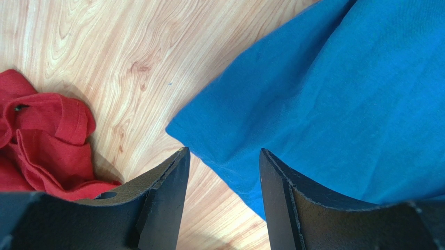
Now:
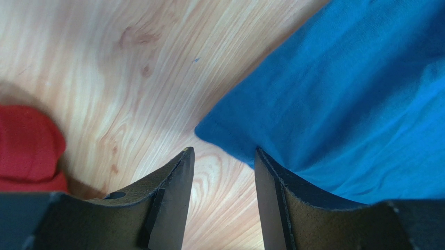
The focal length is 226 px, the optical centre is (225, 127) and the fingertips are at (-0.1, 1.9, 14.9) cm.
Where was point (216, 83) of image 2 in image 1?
[181, 99]
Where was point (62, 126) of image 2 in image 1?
[95, 115]
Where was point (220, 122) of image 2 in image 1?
[181, 124]
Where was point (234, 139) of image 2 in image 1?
[188, 137]
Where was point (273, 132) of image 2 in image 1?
[208, 135]
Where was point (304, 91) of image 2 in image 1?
[224, 109]
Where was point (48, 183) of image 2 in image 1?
[79, 147]
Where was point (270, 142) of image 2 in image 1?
[205, 141]
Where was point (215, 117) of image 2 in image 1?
[178, 120]
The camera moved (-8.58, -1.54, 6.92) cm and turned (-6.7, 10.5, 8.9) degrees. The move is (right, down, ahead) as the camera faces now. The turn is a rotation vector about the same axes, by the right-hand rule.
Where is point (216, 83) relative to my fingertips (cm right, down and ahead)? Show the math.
In image 1: (181, 99)
Lens distortion: small
Corrected for the turn = (181, 99) rotated by (6.7, -10.5, -8.9) degrees = (128, 80)
Parallax in x = 128 - 216 = -88 px
Pixels from centre = 128 - 225 = -97 px
Depth = (focal length * move right - pixels from centre * move ahead) / parallax = (226 * (-8.58) - (-97) * 6.92) / (-88) = (-1939.08 - (-671.24)) / (-88) = -1267.84 / (-88) = 14.4 cm
Right of the camera = (x - centre x) * depth / focal length = (216 - 225) * 14.4 / 226 = -0.6 cm
Down from the camera = (y - centre y) * depth / focal length = (83 - 127) * 14.4 / 226 = -2.8 cm
Offset = (right, down, depth) - fingertips = (-0.6, -2.8, 14.4) - (-0.1, 1.9, 14.9) = (-0.5, -4.7, -0.5) cm
Between the fingers? no
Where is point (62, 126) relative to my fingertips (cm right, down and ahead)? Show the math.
In image 1: (95, 115)
Lens distortion: small
Corrected for the turn = (95, 115) rotated by (6.7, -10.5, -8.9) degrees = (29, 112)
Parallax in x = 29 - 62 = -33 px
Pixels from centre = 29 - 225 = -196 px
Depth = (focal length * move right - pixels from centre * move ahead) / parallax = (226 * (-8.58) - (-196) * 6.92) / (-33) = (-1939.08 - (-1356.32)) / (-33) = -582.76 / (-33) = 17.7 cm
Right of the camera: about -13.0 cm
Down from the camera: about 0.0 cm
Offset = (right, down, depth) - fingertips = (-13.0, 0.0, 17.7) - (-0.1, 1.9, 14.9) = (-12.9, -1.9, 2.8) cm
Between the fingers? no
